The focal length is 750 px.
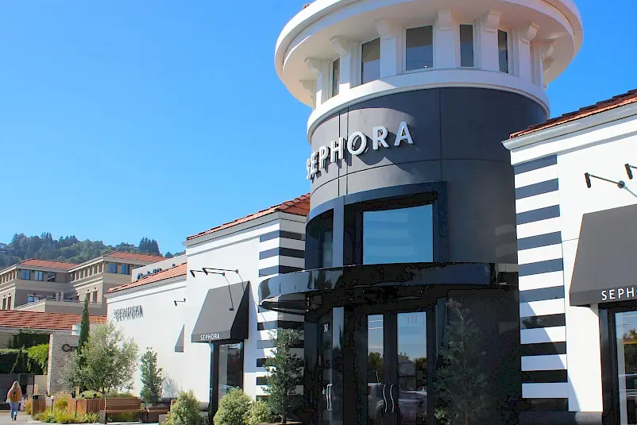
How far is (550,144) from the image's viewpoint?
51.5ft

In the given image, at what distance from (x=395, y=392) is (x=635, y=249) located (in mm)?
7148

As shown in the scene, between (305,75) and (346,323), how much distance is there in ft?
27.5

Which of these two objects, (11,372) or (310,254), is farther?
(11,372)

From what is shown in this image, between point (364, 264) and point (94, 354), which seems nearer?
point (364, 264)

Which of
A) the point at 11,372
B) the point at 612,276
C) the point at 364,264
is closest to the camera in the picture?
the point at 612,276

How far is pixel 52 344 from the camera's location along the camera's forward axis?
40293 millimetres

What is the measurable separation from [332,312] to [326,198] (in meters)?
3.10

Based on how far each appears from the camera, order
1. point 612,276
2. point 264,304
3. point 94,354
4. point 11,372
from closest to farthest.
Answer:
point 612,276 → point 264,304 → point 94,354 → point 11,372

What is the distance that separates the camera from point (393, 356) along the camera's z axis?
60.2ft

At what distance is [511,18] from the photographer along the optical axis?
19.4 meters

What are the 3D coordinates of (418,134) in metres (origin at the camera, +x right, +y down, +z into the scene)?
(2.49, -1.94, 18.67)

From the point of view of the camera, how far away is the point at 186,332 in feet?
87.0

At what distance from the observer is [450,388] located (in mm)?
15817

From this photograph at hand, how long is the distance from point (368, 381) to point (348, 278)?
328cm

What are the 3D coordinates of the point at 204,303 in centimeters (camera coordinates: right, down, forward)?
(-384, 308, 2532)

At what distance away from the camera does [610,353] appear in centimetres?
1382

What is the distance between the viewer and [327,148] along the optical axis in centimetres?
2079

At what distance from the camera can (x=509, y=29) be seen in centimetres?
1987

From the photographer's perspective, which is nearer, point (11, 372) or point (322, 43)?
point (322, 43)

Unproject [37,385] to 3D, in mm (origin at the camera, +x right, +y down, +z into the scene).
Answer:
(-16588, 10233, 44508)

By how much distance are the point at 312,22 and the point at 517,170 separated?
7599 mm

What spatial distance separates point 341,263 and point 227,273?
642 centimetres
